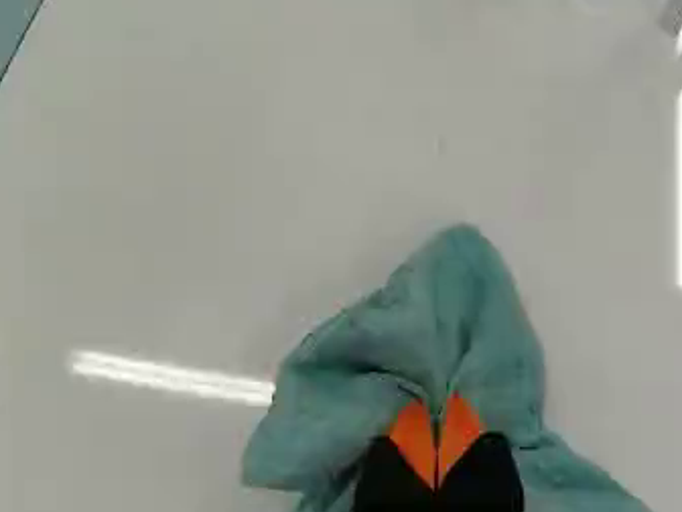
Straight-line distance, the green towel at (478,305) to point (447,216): 8 cm.
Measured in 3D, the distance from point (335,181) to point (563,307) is 14 cm.
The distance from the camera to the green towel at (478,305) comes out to 20 cm.
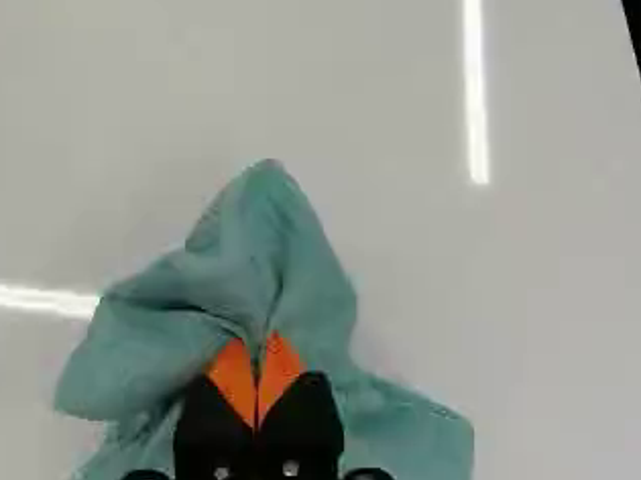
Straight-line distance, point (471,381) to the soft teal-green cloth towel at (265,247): 16 cm.
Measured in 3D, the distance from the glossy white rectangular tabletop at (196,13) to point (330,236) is 20 cm.
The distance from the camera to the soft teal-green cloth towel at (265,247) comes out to 21 cm.
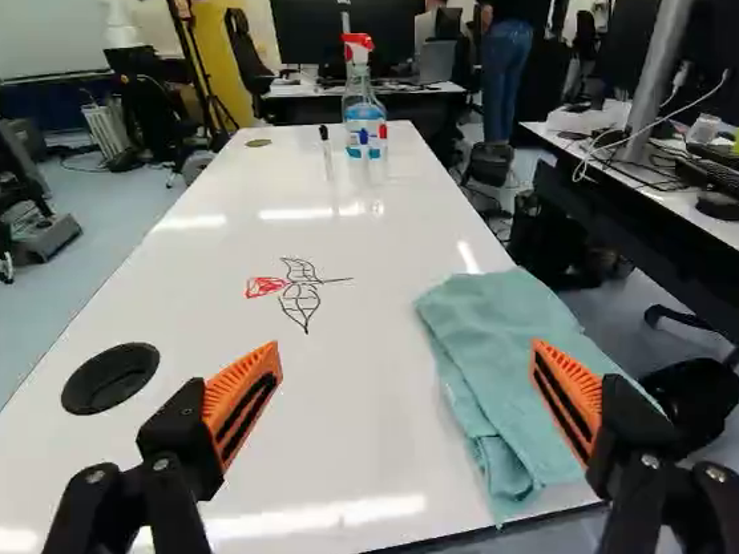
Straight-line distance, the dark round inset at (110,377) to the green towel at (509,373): 41 cm.
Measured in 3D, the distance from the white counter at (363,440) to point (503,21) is 272 cm.
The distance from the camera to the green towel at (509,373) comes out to 29 cm.
